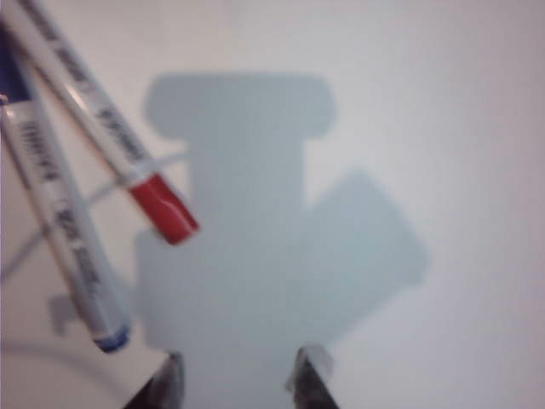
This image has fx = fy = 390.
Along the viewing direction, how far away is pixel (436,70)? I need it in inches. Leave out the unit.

7.9

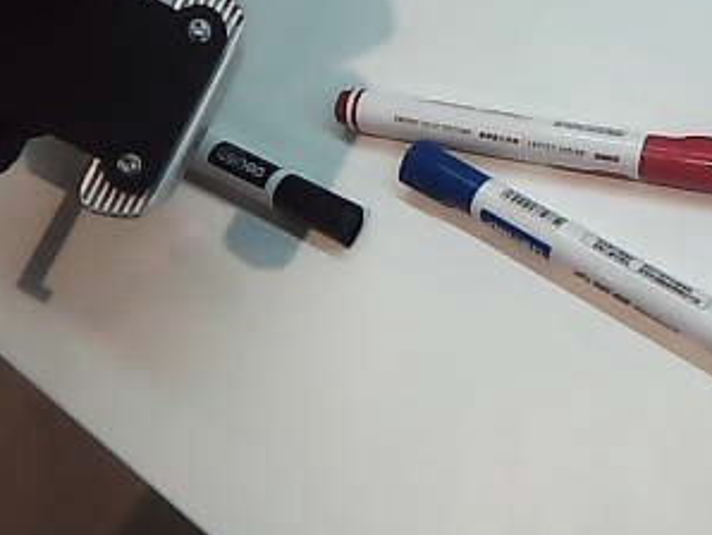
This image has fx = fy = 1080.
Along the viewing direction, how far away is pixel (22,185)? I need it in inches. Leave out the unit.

17.9

